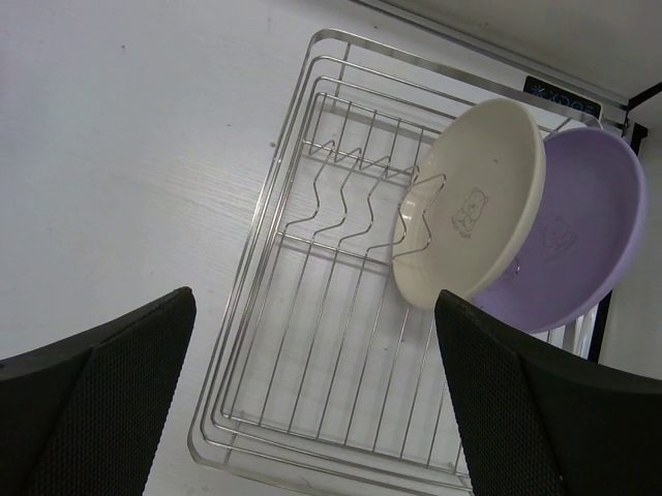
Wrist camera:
How far into the scene is the point at <395, 400>, counting from the camera? Roughly is fine. It's roughly 44 centimeters from the lens.
How far into the scene is the lavender plate at <584, 234>, counting from the camera? Roughly is fine. It's roughly 35 centimeters from the lens.
How far into the scene is the cream-white plate at <476, 218>, counting from the camera? Roughly is fine. It's roughly 37 centimeters from the lens.
How far into the scene is the dish rack at <271, 197>, counting from the camera? Roughly is fine. It's roughly 46 centimeters from the lens.
How far into the scene is the point at <266, 284>, counting from the camera? Roughly is fine. It's roughly 45 centimeters from the lens.
